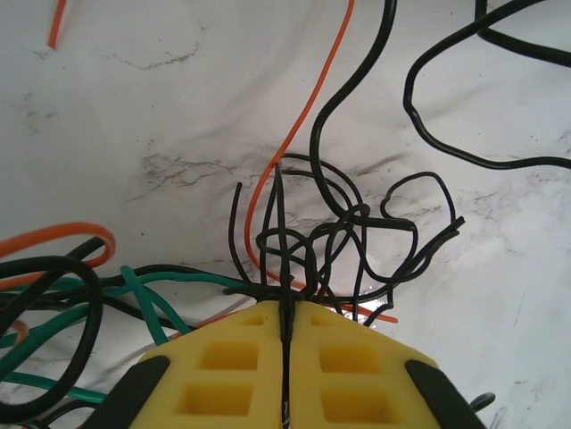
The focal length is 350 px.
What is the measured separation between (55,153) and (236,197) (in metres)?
0.061

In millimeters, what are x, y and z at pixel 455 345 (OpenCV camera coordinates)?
(81, 62, 162)

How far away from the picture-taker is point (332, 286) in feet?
0.469

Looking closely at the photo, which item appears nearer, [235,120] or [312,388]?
[312,388]

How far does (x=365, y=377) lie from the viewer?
0.060m

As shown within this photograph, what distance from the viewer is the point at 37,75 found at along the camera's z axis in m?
0.110

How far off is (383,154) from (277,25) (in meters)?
0.065

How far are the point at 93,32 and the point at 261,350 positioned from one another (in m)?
0.114

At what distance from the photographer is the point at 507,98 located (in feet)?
0.531

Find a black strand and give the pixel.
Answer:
[285,268]

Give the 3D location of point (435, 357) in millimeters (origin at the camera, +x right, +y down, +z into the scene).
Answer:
(70, 67, 160)

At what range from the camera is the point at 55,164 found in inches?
4.44

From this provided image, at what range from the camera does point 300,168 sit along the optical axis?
13.6 centimetres

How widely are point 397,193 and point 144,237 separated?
4.03 inches

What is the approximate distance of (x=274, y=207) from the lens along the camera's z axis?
13.3 cm

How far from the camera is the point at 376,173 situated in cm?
14.5

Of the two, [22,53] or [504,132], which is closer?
[22,53]
